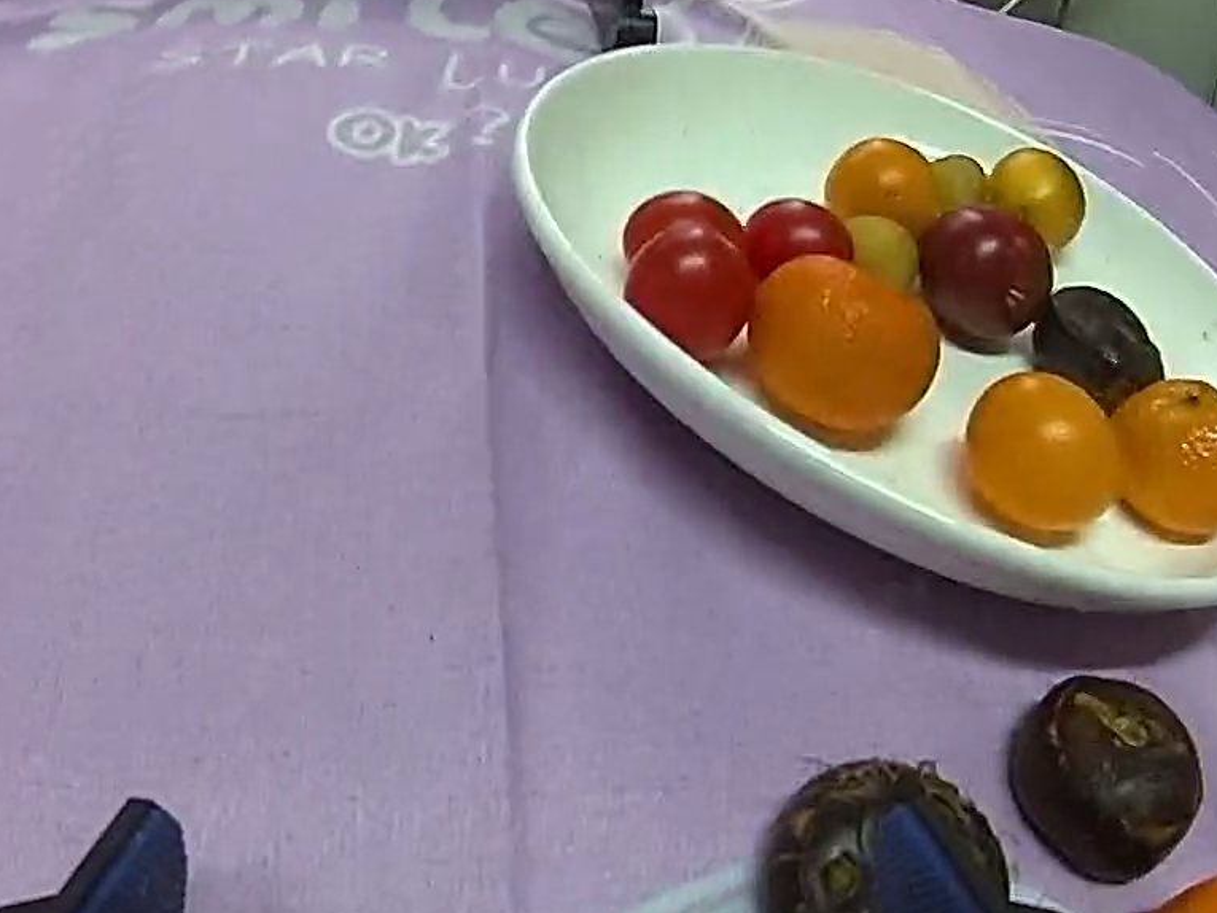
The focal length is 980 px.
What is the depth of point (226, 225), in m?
0.24
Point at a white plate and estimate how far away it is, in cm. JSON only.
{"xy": [742, 124], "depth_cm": 30.8}
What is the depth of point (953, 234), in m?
0.24
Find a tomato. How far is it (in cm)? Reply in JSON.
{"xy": [688, 282], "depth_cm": 20.2}
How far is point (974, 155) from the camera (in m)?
0.32
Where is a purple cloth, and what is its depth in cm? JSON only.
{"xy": [16, 433], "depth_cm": 18.8}
